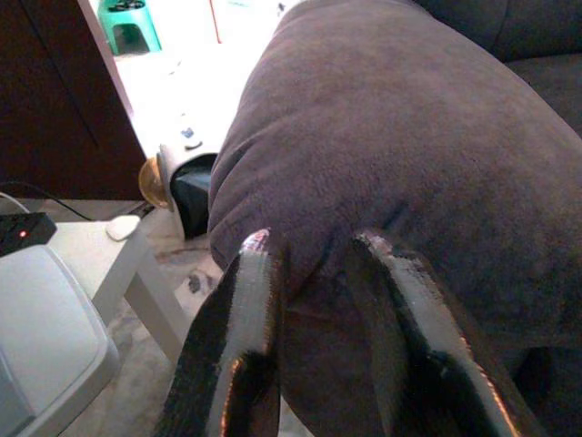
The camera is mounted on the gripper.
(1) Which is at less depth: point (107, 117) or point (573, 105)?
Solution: point (573, 105)
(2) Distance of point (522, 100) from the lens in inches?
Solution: 8.8 inches
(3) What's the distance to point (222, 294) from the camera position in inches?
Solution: 2.7 inches
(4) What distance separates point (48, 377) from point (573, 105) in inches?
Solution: 24.7 inches
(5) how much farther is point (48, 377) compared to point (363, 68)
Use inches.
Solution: 3.2 inches
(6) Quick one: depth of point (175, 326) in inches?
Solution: 25.9 inches
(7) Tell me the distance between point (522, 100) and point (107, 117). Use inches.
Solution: 38.6 inches
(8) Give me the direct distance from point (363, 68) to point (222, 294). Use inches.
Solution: 8.0 inches
